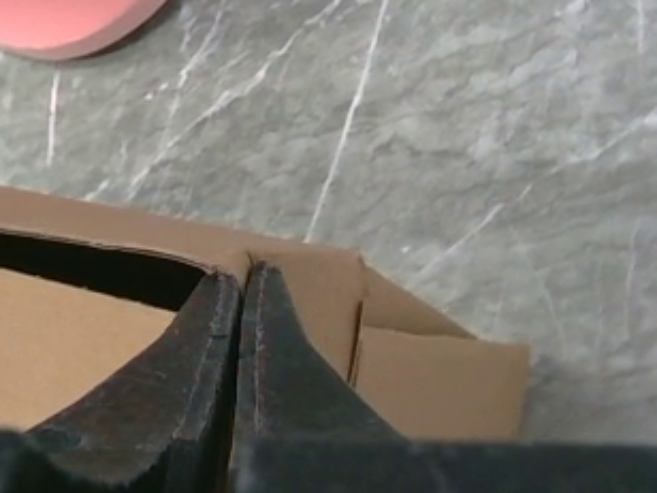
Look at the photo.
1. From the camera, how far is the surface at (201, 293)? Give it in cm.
12.9 centimeters
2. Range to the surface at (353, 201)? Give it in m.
0.400 meters
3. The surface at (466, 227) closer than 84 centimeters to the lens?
yes
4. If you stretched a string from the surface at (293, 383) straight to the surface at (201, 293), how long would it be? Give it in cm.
4.0 centimeters
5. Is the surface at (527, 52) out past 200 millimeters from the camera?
yes
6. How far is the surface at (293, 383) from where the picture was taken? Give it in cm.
9.4 centimeters
